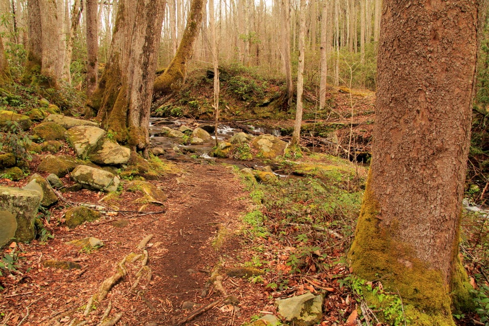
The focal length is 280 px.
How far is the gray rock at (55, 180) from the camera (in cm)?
465.6
